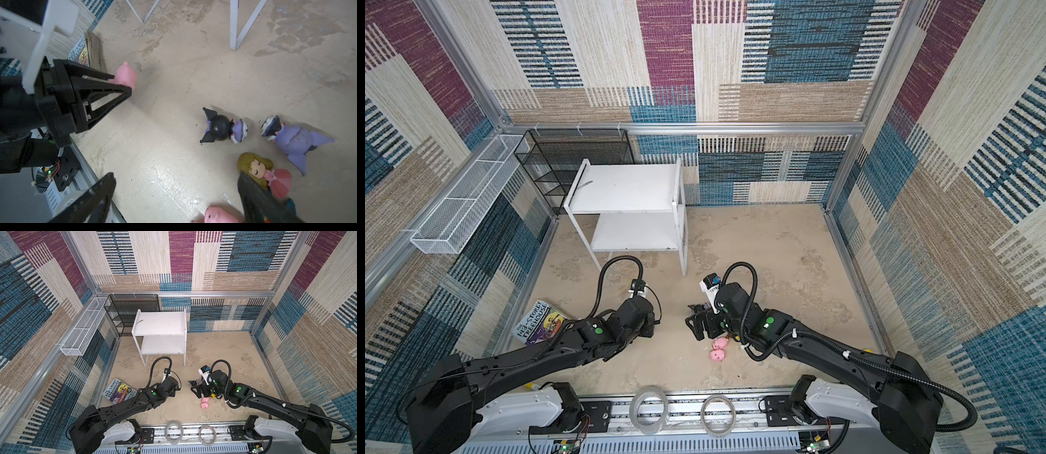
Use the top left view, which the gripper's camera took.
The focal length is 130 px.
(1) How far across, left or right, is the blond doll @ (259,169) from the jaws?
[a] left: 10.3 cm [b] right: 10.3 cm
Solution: [b] right: 10.3 cm
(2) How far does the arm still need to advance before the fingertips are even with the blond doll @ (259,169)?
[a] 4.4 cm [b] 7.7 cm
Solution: [a] 4.4 cm
